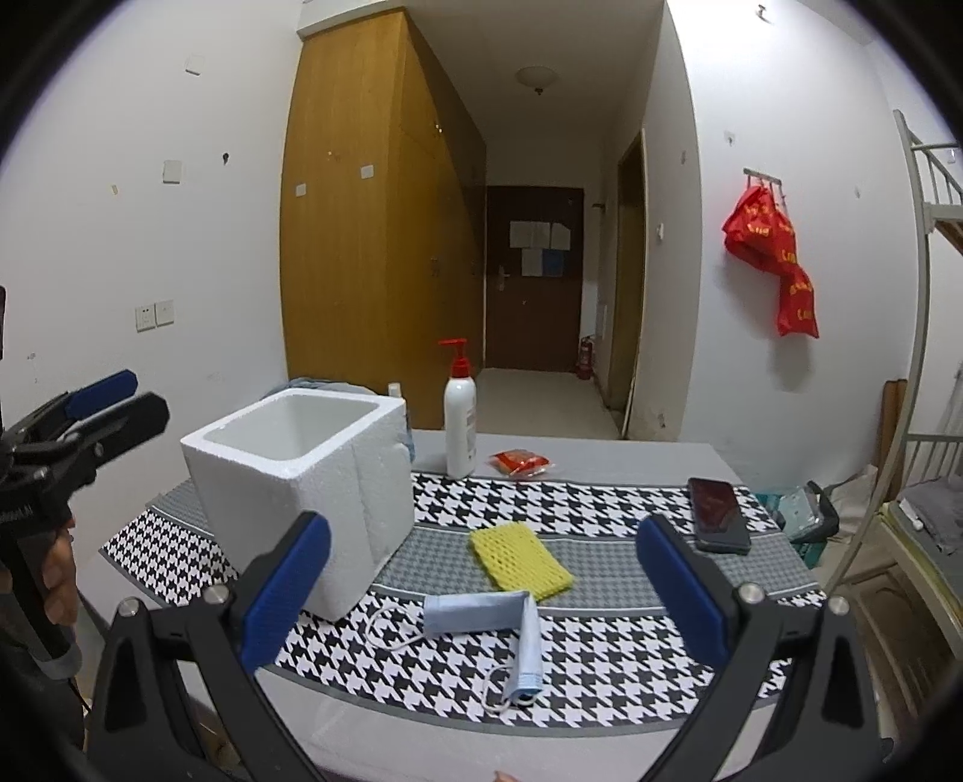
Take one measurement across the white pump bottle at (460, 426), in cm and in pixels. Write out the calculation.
Physical span ≈ 20.1 cm
Endpoints: (457, 338), (462, 478)
Apparent span = √((462 − 457)² + (478 − 338)²) = 140 px
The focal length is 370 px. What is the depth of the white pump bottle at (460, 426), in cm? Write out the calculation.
Distance from the camera = focal length × physical span / apparent span = 370 × 20.1 / 140 = 53.1 cm
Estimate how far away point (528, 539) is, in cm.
38.9
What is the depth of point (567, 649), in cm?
26.1
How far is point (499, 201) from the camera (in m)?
3.516
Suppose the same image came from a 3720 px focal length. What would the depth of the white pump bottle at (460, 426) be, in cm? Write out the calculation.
Distance from the camera = focal length × physical span / apparent span = 3720 × 20.1 / 140 = 534.1 cm
